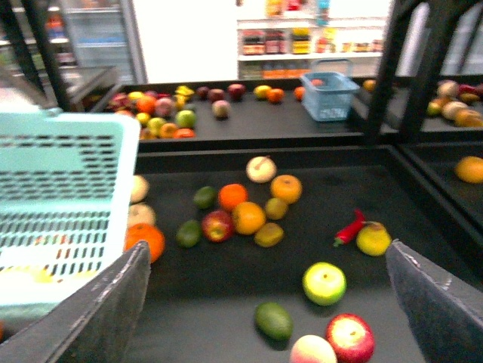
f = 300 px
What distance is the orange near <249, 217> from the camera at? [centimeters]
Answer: Approximately 75.2 cm.
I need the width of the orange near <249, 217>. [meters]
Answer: Approximately 0.081 m.
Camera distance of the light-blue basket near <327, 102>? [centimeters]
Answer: Approximately 136.8 cm.
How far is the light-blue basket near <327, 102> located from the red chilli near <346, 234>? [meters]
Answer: Approximately 0.803 m.
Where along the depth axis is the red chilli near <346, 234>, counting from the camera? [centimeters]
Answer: Approximately 75.5 cm.
